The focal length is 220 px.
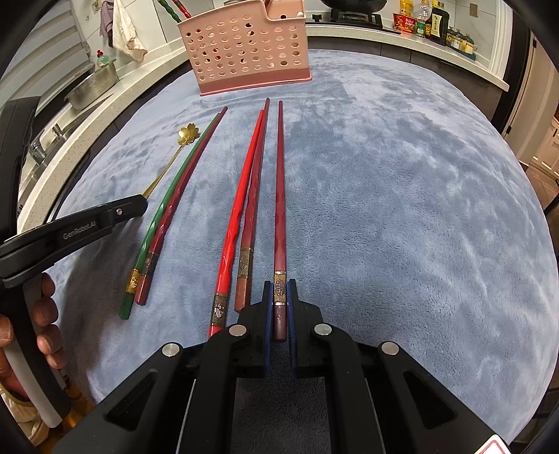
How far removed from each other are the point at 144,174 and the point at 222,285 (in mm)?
165

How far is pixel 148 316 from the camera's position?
0.121m

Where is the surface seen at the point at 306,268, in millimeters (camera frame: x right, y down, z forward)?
(15, 20, 125)

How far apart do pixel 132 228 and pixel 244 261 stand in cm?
11.8

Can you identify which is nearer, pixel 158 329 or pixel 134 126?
pixel 158 329

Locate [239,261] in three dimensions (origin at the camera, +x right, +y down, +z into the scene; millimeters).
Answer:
(-25, 16, 131)

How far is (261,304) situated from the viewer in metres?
0.094

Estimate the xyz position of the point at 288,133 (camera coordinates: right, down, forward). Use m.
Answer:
(0.007, -0.096, 0.189)

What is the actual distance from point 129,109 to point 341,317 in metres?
0.607

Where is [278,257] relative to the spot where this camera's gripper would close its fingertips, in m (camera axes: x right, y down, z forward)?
(-0.002, -0.023, 0.000)

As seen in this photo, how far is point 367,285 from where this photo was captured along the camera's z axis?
113mm

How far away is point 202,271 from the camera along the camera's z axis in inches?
5.22

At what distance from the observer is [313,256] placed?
0.420ft

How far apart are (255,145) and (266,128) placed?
0.030 metres

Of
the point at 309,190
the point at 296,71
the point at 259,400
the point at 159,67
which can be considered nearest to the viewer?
the point at 259,400

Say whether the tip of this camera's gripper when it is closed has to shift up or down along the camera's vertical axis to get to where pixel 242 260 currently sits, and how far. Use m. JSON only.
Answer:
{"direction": "up", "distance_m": 0.021}

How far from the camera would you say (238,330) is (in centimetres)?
7.4

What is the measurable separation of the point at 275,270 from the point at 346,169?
0.310ft

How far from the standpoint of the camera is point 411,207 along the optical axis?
0.132 m

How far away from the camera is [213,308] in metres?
0.118

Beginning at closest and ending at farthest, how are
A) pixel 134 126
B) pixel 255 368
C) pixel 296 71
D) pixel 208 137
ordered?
pixel 255 368 < pixel 208 137 < pixel 296 71 < pixel 134 126

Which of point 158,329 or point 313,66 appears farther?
point 313,66

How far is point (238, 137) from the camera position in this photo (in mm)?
199

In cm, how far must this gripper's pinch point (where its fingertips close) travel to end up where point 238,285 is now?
2.7

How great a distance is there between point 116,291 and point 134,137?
0.813 ft

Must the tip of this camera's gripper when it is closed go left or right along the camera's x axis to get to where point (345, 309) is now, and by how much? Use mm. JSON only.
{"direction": "right", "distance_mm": 34}

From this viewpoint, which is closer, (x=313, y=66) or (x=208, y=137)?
(x=208, y=137)
